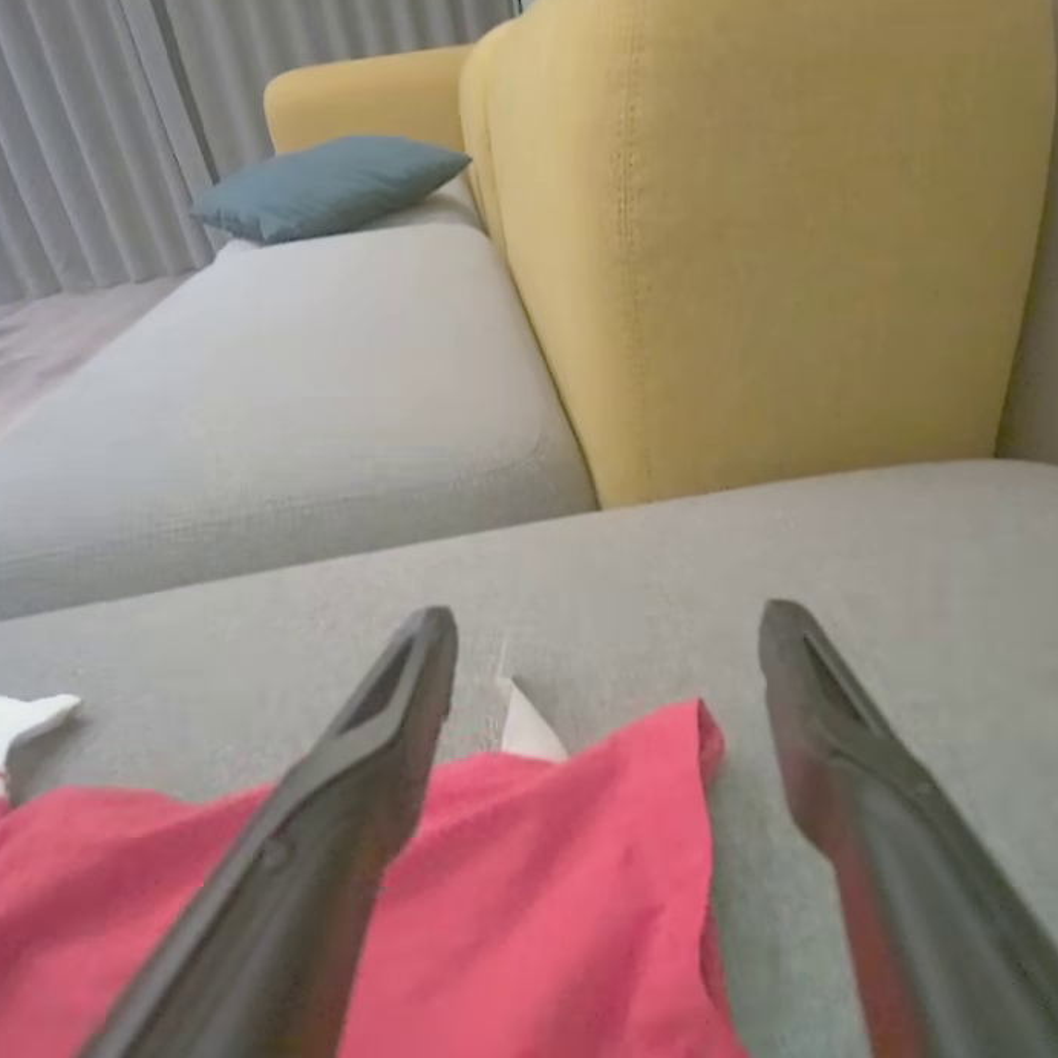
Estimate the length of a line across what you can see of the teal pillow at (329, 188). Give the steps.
Actual span ≈ 54.8 cm
Opposite edges: (206, 223), (456, 153)
Span in pixels = √((456 − 206)² + (223 − 153)²) = 260 px
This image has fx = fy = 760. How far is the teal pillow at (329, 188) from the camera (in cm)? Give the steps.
Depth = focal length × actual span ÷ span in pixels = 760 × 54.8 ÷ 260 = 160.2 cm
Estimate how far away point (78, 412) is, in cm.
70.5
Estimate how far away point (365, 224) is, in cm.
153.8
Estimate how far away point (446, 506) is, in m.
0.578
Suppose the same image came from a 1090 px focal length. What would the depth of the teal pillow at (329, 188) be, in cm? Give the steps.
Depth = focal length × actual span ÷ span in pixels = 1090 × 54.8 ÷ 260 = 229.7 cm
